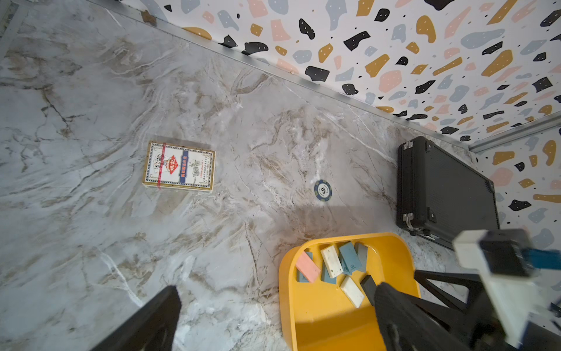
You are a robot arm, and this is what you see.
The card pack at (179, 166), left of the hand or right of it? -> Left
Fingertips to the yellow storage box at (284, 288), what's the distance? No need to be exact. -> About 19 centimetres
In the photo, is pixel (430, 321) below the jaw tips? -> Yes
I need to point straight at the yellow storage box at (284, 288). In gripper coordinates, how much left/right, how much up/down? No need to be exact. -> 1 centimetre to the right / 15 centimetres down
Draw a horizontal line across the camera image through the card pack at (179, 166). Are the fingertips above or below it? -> Below
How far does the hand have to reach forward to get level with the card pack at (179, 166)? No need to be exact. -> About 19 centimetres
